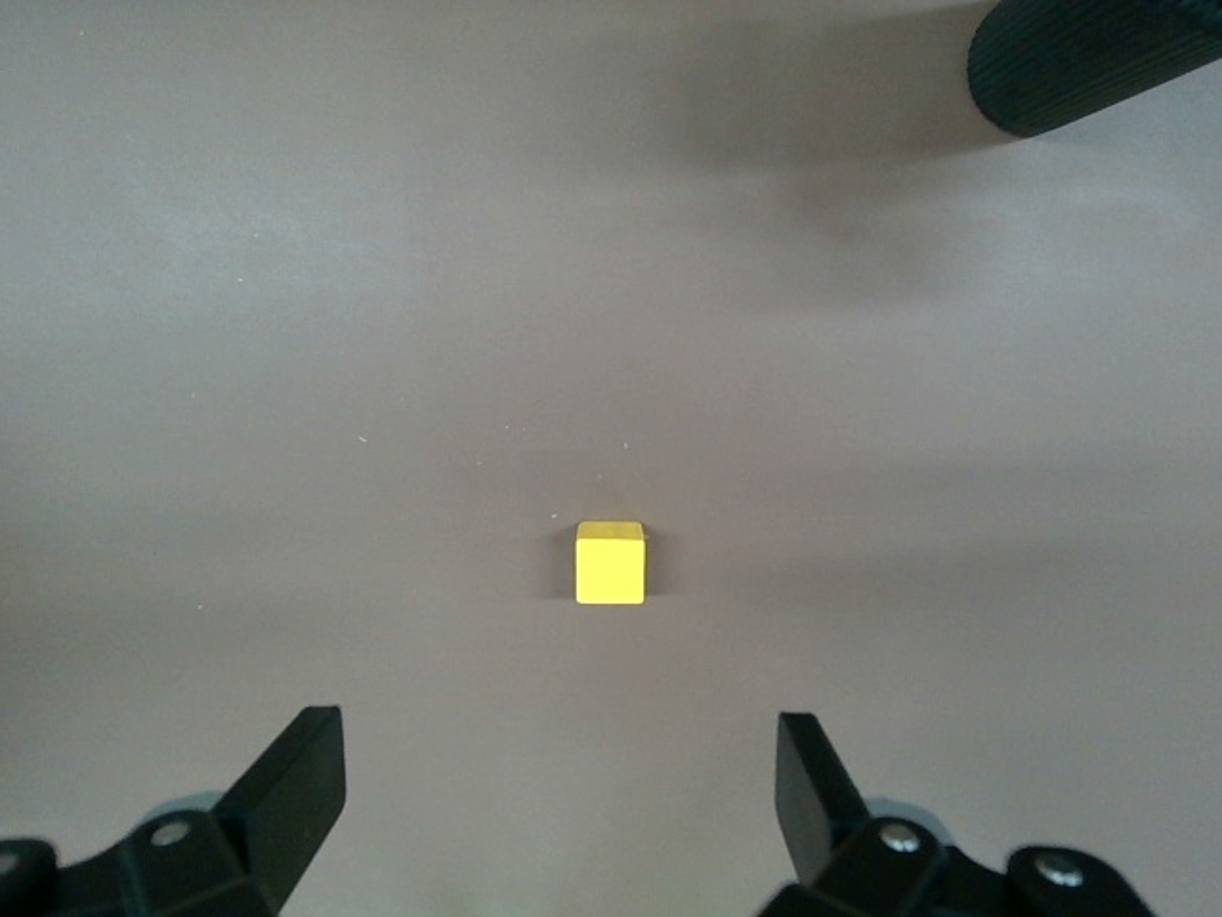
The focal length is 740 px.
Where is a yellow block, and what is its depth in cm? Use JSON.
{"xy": [608, 545], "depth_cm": 53.0}
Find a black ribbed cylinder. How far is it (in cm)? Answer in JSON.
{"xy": [1051, 62], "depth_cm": 41.8}
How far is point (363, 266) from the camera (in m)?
0.537
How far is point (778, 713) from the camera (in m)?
0.608
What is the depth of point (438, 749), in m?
0.614
